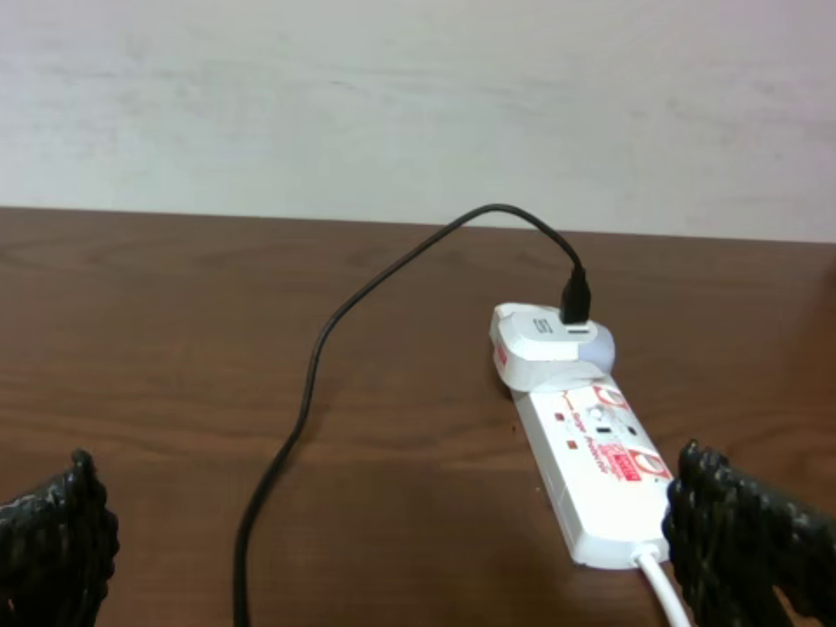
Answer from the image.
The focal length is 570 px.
If you swept your gaze across the photo from one side edge to the other, which edge, right or left, should you start from to reach the socket at pixel <593, 457> as late as possible?
left
To push the socket at pixel <593, 457> off the nearer of the photo's left and right edges, which side of it do I poke, right or left?
left
